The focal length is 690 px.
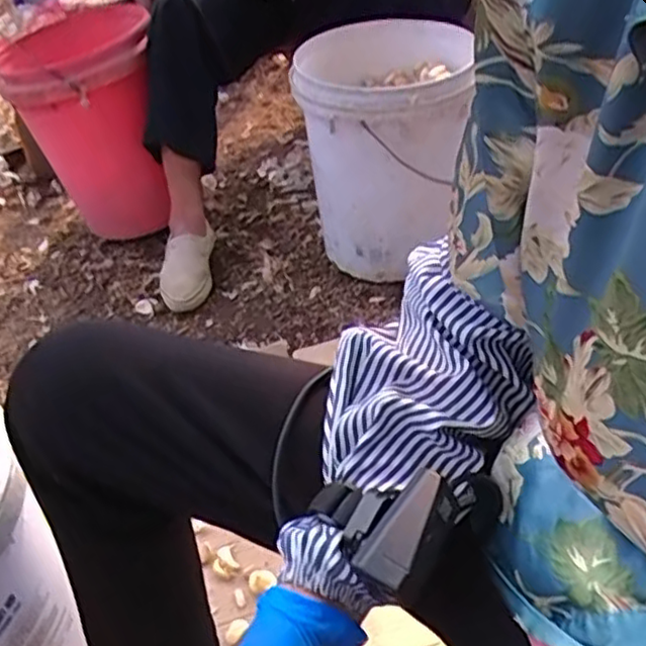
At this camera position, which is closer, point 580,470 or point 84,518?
point 580,470

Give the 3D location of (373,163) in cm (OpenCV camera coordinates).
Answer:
(8.5, -26.7, 115.0)

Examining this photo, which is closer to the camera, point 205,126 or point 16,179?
point 205,126

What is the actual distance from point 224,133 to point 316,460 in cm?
162.3

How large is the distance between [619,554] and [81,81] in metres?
1.385

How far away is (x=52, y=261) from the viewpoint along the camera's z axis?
1523 millimetres

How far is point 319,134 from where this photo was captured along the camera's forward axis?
3.843 feet

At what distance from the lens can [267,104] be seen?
2075mm

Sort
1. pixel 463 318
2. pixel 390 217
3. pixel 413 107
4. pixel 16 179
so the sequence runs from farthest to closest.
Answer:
pixel 16 179
pixel 390 217
pixel 413 107
pixel 463 318

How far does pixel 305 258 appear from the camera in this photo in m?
1.404

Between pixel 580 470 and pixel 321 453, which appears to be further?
pixel 321 453

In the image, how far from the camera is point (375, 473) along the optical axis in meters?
0.403

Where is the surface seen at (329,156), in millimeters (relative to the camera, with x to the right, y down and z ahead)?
(11, -288, 1189)

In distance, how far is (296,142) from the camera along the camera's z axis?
1.814 metres

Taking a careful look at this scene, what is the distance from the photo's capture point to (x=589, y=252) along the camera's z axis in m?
0.265

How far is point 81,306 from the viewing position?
1.387m

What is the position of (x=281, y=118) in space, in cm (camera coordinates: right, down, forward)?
(-11.6, -57.4, 194.3)

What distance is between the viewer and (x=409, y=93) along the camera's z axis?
106.0 centimetres

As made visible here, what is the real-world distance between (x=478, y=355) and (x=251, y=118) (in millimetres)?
1776

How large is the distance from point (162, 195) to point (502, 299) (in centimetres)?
140.0

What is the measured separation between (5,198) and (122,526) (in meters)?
1.581

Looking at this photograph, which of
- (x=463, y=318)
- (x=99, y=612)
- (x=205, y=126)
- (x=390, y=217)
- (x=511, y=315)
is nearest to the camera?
(x=511, y=315)

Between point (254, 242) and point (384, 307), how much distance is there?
0.380 m
